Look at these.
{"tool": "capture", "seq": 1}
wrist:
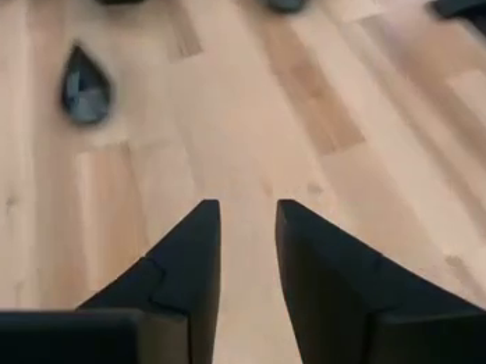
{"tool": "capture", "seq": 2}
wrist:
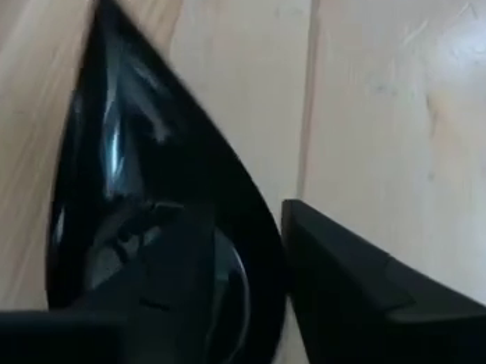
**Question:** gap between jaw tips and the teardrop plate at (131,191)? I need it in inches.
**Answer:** 1.2 inches.

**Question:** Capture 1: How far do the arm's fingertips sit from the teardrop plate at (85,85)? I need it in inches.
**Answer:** 12.6 inches.

